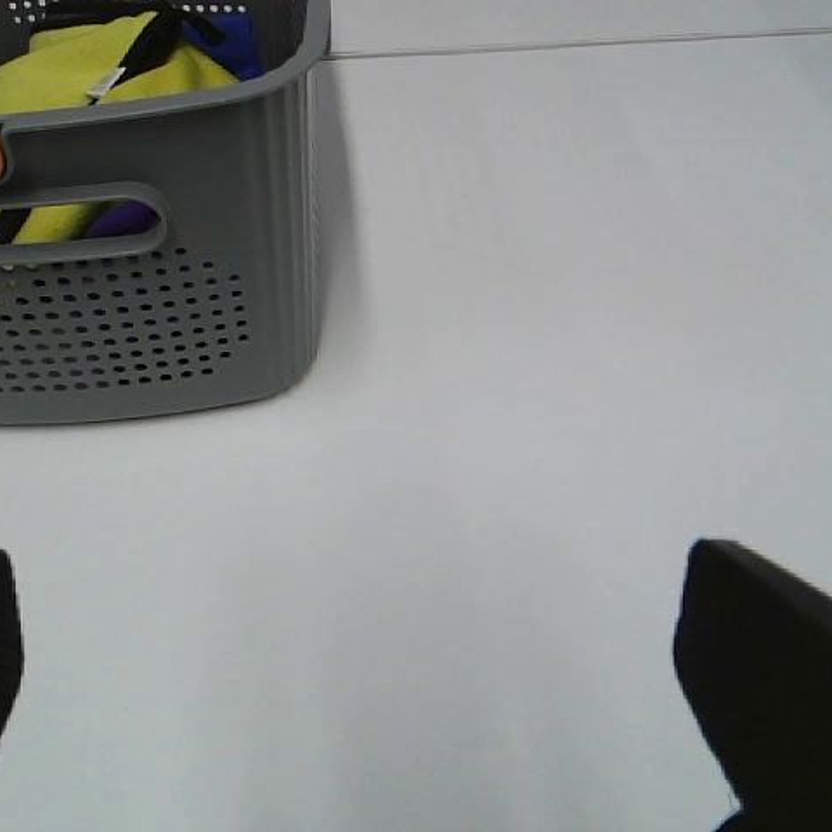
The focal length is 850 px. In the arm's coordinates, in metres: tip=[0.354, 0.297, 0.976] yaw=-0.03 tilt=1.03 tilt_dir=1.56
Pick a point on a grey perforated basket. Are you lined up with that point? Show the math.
Grey perforated basket: at (92, 295)
Going straight down, the gripper lands: below the picture
Error right in the picture ~ -0.107 m
Error up in the picture ~ 0.198 m
Picture right, in the arm's axes = (cos(yaw), sin(yaw)) = (cos(-0.03), sin(-0.03)) = (1.000, -0.030)
Picture up, in the arm's axes = (-sin(yaw), cos(yaw)) = (0.030, 1.000)
Move = error right * picture right + error up * picture up = -0.107 * (1.000, -0.030) + 0.198 * (0.030, 1.000) = (-0.101, 0.201) m
Goal = tip + move = (0.354, 0.297) + (-0.101, 0.201) = (0.253, 0.498) m
Length of the move = sqrt((-0.101)**2 + 0.201**2) = 0.225 m
Lined up (within 0.02 m)? 0.225 >= 0.02, so no
